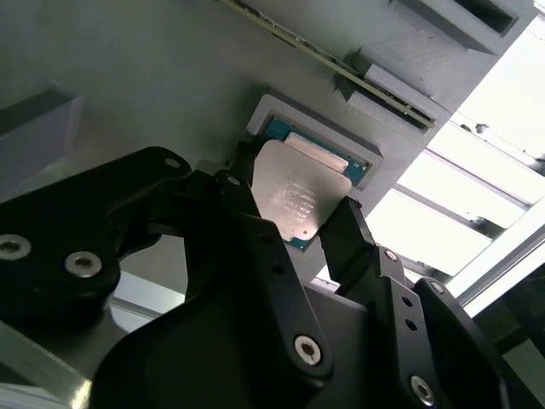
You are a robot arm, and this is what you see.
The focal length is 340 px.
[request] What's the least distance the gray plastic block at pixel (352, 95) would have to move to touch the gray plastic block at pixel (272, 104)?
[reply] 0.01 metres.
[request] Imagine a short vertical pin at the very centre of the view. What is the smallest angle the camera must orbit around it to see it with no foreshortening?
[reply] 58 deg.
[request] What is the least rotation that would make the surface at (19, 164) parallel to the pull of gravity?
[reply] 1 deg.
